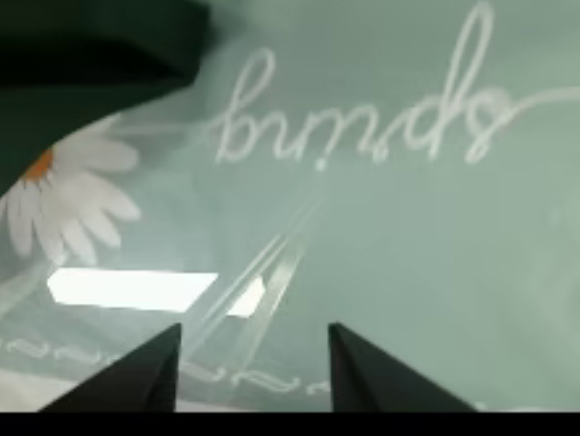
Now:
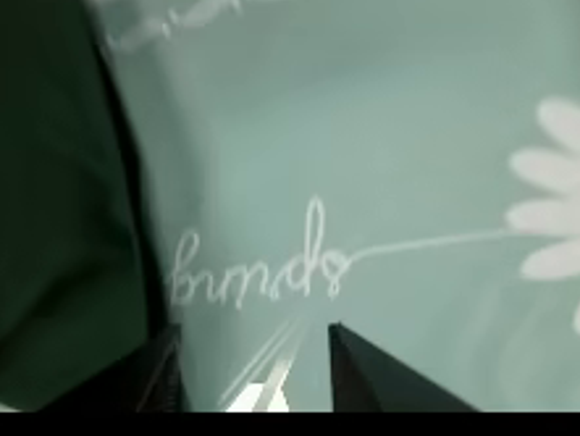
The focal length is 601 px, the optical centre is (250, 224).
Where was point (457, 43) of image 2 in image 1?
out of view
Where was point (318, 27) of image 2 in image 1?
out of view
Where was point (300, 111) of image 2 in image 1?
out of view
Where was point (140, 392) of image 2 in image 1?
on the gripper
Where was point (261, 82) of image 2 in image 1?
out of view
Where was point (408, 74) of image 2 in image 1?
out of view
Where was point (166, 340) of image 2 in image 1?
on the gripper
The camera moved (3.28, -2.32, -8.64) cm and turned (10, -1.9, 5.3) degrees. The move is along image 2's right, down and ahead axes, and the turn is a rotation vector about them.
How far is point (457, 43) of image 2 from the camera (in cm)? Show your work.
Same point in image 1: out of view, so can't triangulate
Estimated depth ≈ 22.6 cm
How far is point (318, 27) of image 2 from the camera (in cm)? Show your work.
Same point in image 1: out of view, so can't triangulate
Estimated depth ≈ 24.6 cm
